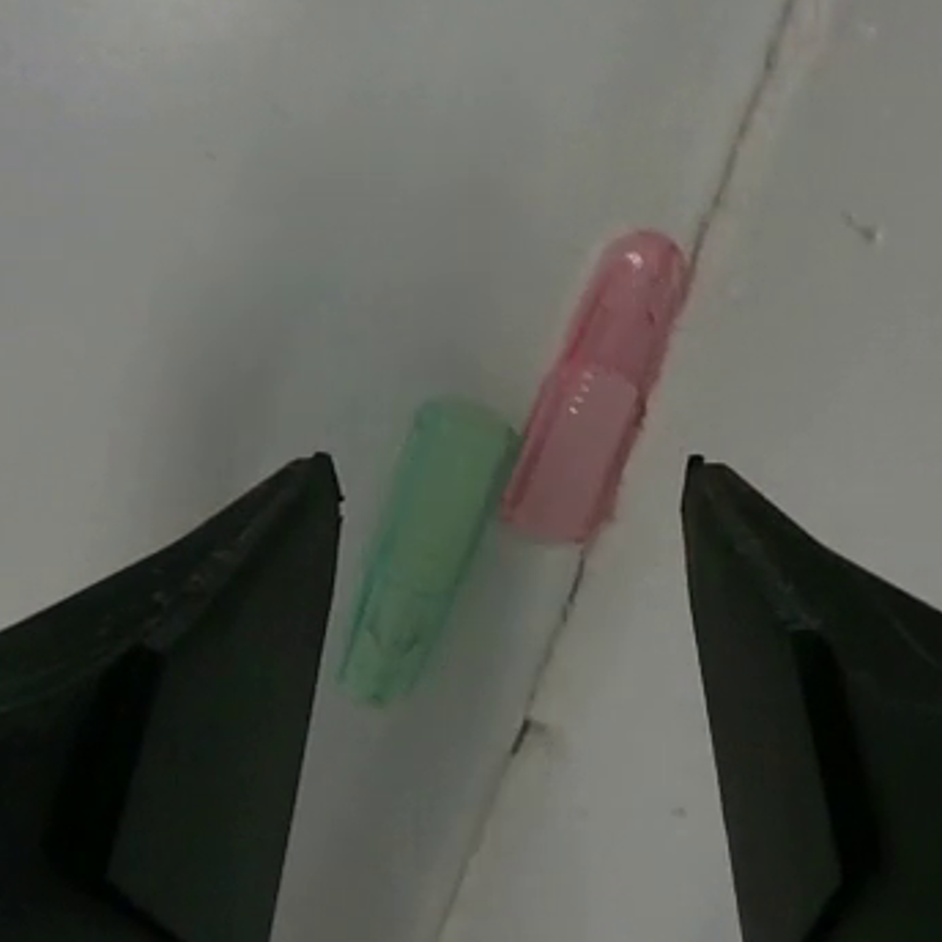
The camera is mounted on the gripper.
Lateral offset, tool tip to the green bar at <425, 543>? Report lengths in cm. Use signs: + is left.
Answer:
+2.6
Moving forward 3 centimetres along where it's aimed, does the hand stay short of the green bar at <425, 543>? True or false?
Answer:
true
